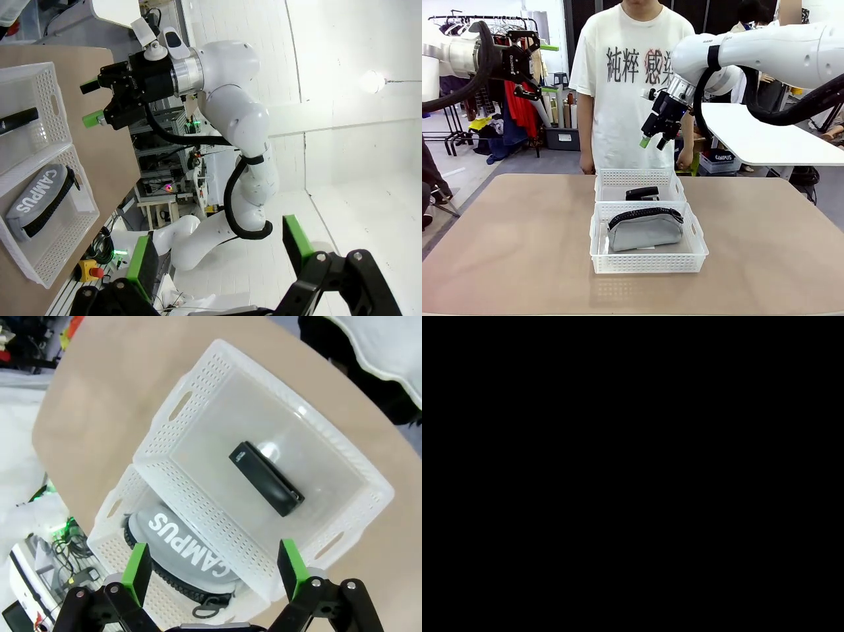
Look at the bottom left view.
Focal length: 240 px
approx. length of the black stapler @ (267,478) (mm): 109
depth reading for the black stapler @ (267,478) (mm): 297
